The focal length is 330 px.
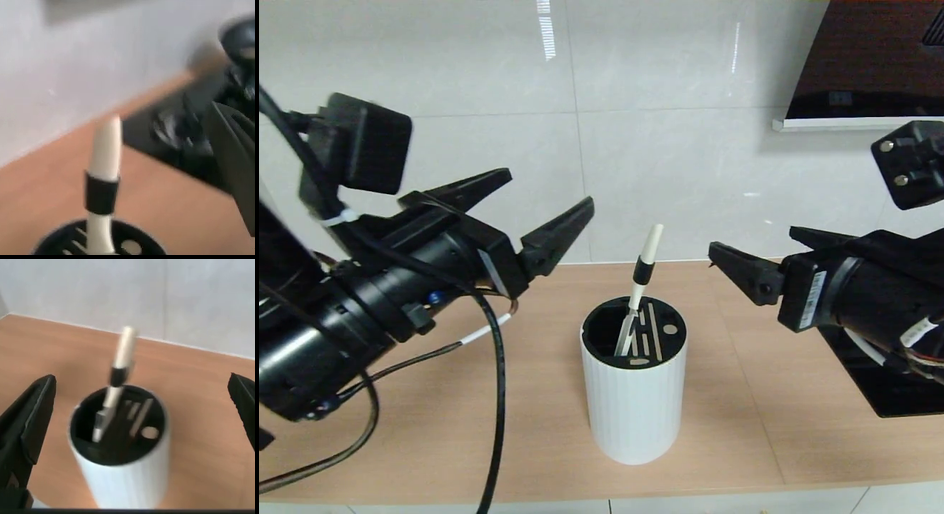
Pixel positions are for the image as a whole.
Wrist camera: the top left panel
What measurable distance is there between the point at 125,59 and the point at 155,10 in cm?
17.7

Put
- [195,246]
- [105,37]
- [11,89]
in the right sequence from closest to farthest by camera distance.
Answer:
[195,246]
[11,89]
[105,37]

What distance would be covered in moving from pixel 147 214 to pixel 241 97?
48.9 cm

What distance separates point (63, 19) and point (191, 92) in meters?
0.481

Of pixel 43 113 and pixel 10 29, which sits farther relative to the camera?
pixel 43 113

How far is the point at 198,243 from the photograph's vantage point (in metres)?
0.598

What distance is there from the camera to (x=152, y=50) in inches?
43.90

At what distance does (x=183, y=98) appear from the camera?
1.014m

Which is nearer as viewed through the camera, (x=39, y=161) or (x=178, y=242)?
(x=178, y=242)

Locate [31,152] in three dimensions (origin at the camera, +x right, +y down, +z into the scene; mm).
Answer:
(-250, 64, 810)

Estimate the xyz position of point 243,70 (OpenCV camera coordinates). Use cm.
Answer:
(32.4, -16.3, 100.9)

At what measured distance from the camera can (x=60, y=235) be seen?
33.0 centimetres

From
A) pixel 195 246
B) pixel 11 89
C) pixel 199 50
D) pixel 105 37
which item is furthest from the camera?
pixel 199 50

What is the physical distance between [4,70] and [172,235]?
19.28 inches

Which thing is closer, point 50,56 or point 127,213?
point 127,213

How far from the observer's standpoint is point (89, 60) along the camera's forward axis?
0.905 meters

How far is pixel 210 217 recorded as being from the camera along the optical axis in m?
0.655

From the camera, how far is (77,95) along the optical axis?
3.016 ft

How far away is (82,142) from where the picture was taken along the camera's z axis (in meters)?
0.867

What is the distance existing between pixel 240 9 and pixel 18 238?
1283 millimetres

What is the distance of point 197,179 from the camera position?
2.445 feet

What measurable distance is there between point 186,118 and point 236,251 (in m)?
0.405

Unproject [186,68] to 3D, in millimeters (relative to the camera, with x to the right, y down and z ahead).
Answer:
(215, -225, 1288)
